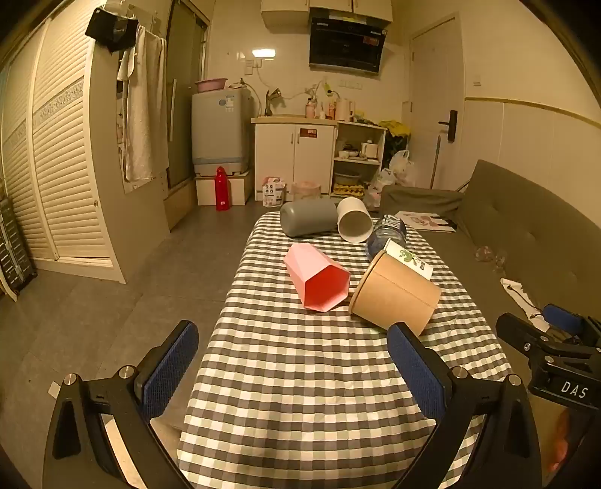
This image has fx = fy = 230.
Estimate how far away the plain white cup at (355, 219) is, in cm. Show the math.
Actual size ≈ 7.0 cm
Edges: (337, 220), (371, 219)
Apparent size = √((371 − 337)² + (220 − 219)²) = 34 px
Depth = focal length × actual size / apparent size = 230 × 7.0 / 34 = 47.4 cm
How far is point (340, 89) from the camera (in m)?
1.857
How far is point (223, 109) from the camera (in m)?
1.565
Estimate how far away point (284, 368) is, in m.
0.215
